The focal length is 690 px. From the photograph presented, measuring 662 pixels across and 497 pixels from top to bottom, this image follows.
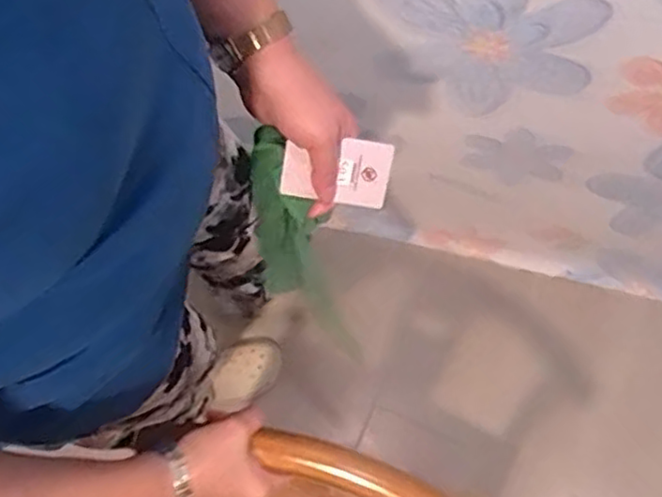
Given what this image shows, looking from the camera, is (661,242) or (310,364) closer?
(661,242)

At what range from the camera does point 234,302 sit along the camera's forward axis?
45.48 inches

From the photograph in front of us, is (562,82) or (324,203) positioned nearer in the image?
(324,203)

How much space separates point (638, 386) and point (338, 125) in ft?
3.232

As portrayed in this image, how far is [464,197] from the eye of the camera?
1.175 meters

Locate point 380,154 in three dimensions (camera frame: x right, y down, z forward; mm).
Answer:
(37, -71, 519)

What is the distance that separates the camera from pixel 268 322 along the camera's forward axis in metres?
1.247

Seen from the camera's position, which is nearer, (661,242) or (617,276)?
(661,242)

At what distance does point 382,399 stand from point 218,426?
2.440 feet

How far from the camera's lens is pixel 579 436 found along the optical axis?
4.008 feet

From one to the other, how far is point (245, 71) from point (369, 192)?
132mm

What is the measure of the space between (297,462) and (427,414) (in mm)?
724

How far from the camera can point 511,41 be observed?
799mm

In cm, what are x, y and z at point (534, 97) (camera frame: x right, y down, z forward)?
(26.5, -19.7, 89.5)

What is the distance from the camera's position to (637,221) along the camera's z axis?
3.601ft

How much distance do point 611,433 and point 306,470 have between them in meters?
0.846

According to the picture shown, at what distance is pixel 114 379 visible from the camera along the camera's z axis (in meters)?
0.530

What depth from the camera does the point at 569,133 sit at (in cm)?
95.3

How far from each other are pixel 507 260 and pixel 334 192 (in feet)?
2.742

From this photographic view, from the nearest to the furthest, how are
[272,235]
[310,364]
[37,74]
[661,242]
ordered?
[37,74]
[272,235]
[661,242]
[310,364]

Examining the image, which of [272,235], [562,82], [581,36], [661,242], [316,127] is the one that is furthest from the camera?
[661,242]

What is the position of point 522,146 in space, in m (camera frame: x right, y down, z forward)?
(0.277, -0.147, 0.992)

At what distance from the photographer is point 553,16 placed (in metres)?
0.752
